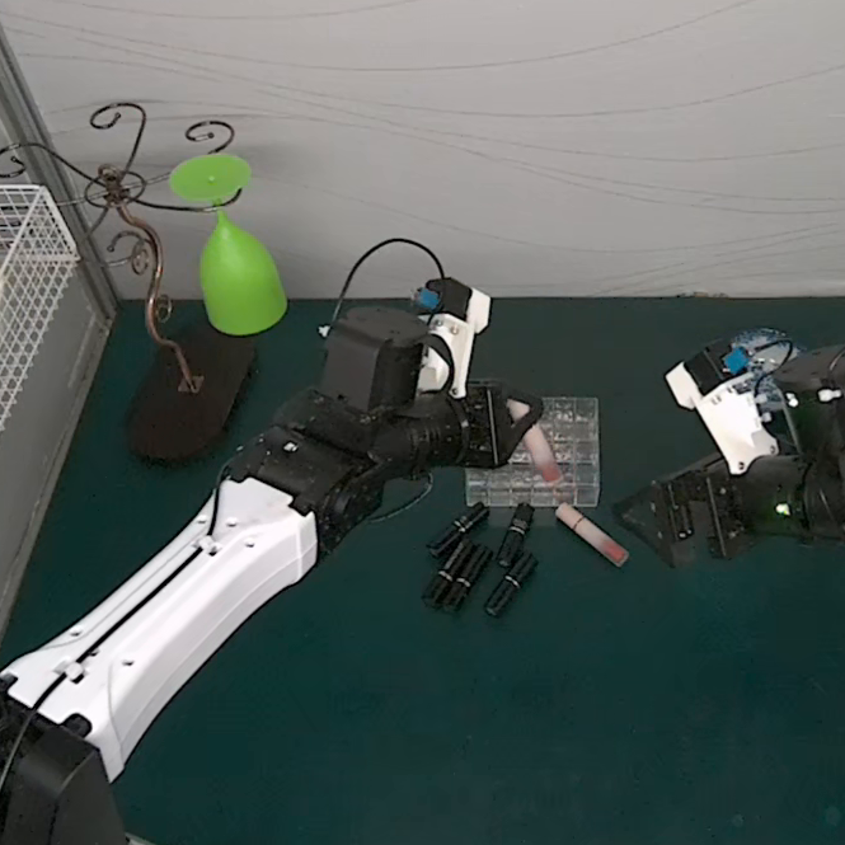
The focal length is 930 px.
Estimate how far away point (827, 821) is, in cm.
82.4
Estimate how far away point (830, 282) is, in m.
1.289
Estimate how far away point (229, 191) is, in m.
0.863
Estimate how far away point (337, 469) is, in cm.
58.5
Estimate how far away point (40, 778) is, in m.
0.408
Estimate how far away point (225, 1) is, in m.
0.941
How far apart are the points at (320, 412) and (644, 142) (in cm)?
64.3
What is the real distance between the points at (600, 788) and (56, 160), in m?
0.898
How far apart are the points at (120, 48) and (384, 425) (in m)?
0.602
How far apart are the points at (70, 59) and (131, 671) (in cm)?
78.2
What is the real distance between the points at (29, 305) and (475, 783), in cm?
56.1
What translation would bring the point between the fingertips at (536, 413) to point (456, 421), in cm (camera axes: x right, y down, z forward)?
-6.3, 0.3, -9.6
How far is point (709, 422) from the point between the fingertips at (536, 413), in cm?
17.7
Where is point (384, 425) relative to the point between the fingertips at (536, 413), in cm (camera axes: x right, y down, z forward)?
-11.1, 0.4, -14.0
